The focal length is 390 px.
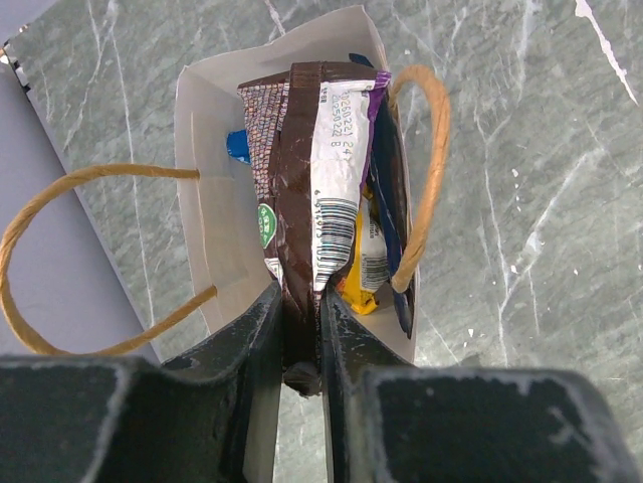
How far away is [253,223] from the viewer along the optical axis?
24.2 cm

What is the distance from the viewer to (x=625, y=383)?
0.330 m

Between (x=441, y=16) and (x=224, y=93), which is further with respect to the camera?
(x=441, y=16)

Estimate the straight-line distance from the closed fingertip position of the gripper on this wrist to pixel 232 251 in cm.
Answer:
8.4

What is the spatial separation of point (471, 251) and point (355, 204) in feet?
0.822

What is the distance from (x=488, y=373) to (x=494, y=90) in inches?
13.93

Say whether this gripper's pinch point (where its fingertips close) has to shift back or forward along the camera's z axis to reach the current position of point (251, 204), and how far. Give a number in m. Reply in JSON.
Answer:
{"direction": "forward", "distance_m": 0.092}

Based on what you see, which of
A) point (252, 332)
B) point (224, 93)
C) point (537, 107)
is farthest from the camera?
point (537, 107)

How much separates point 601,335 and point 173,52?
47.6 cm

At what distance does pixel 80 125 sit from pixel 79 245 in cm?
13.3

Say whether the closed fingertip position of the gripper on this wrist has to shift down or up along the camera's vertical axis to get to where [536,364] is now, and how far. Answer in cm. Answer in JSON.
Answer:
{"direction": "down", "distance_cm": 8.8}

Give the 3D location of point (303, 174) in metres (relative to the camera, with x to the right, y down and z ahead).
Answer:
(-0.005, -0.023, 0.131)

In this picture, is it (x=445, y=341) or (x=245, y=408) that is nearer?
(x=245, y=408)

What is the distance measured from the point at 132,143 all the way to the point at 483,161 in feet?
1.152

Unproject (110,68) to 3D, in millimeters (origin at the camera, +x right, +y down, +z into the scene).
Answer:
(-223, -185, 412)

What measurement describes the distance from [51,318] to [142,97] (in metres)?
0.238

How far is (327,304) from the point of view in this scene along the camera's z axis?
0.116 metres

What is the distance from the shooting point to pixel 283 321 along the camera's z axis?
0.122m

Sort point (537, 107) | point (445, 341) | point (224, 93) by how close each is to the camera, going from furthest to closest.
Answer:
point (445, 341) → point (537, 107) → point (224, 93)

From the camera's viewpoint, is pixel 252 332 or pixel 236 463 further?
pixel 252 332

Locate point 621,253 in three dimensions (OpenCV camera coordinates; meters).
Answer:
(0.248, 0.007, 0.320)

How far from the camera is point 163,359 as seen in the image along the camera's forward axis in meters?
0.436

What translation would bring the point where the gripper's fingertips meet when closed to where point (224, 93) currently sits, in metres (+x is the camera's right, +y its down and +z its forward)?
(-0.051, -0.097, 0.055)

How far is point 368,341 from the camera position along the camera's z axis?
0.291ft

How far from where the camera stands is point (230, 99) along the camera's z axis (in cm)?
21.1

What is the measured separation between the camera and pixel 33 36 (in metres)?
0.430

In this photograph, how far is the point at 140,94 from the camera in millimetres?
407
